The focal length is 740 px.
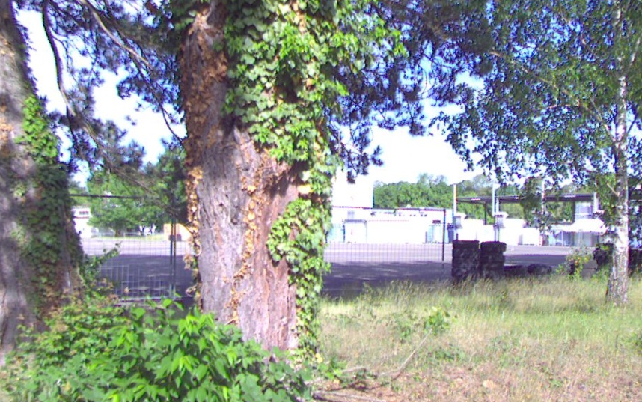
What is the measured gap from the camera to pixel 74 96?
1097 centimetres

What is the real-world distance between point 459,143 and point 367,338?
20.2 feet

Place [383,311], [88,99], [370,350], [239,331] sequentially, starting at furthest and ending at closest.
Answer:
[88,99], [383,311], [370,350], [239,331]

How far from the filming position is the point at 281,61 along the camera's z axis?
4.46 meters

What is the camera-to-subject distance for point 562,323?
29.3 feet

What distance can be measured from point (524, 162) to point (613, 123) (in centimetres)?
178

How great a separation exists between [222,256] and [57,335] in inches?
44.3

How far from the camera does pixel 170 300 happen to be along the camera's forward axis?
421cm

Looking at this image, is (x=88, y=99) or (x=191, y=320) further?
(x=88, y=99)

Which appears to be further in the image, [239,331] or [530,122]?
[530,122]

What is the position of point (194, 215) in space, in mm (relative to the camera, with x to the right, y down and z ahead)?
(-821, 93, 4815)

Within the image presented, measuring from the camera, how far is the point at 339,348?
6.95 m

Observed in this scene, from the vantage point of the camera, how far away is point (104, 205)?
11741 mm

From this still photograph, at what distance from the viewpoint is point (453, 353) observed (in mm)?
6807

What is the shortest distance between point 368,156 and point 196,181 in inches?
347

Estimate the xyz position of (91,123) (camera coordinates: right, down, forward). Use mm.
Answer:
(-3559, -1162, 11529)

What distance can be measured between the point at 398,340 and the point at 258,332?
3161 mm

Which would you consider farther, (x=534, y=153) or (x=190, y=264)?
(x=534, y=153)

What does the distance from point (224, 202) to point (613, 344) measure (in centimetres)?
429

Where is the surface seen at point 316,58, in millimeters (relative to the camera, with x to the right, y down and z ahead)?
(-28, -856, 4715)

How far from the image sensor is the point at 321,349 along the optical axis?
6.72 meters

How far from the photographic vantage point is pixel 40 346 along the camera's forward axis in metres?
4.54

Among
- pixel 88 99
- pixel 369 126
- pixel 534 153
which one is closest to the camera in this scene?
pixel 88 99
